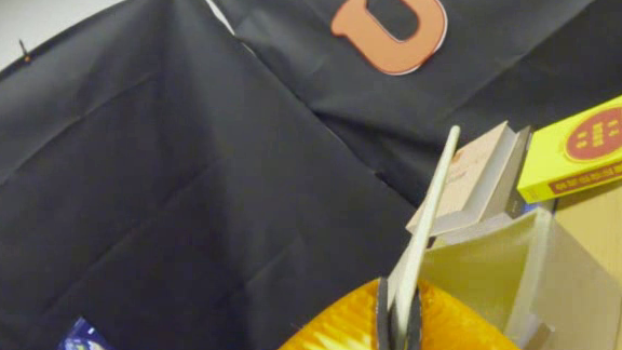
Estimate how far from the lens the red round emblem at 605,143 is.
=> Approximately 0.359 metres.
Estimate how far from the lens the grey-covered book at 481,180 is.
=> Approximately 0.534 metres.
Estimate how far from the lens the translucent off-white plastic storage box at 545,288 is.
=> Approximately 0.183 metres.
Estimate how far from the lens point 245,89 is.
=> Approximately 1.144 metres.
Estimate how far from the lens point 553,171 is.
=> Approximately 0.424 metres.
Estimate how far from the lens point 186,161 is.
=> Approximately 1.046 metres.
